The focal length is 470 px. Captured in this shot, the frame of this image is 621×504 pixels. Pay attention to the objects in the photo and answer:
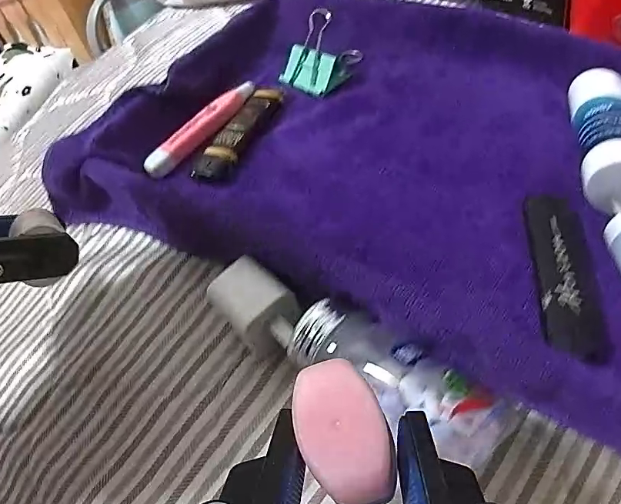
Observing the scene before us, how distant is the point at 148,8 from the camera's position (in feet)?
1.734

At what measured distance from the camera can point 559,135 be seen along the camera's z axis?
226 mm

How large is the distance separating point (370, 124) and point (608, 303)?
0.161 metres

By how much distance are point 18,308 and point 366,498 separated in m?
0.261

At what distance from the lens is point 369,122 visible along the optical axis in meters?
0.264

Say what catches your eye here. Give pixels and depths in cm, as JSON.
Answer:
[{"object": "pink oval sponge", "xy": [343, 435], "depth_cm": 9.4}, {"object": "flat black case", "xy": [566, 281], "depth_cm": 16.5}, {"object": "blue-and-white bottle", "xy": [609, 135], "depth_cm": 17.7}]

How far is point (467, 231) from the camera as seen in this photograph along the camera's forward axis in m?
0.204

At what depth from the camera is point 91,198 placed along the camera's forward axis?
10.63 inches

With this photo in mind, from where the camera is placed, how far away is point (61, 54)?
971 mm

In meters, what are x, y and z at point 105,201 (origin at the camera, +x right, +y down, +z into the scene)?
(-0.125, -0.033, 0.268)

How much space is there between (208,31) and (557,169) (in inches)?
13.82

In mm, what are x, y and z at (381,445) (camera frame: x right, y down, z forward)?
(14, 40, 91)

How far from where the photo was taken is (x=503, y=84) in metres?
0.261

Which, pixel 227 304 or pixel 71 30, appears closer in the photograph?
pixel 227 304

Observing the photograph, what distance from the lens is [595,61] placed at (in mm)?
225

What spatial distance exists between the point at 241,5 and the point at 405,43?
0.757 ft

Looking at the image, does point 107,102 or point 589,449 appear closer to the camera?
point 589,449

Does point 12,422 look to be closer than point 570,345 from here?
No
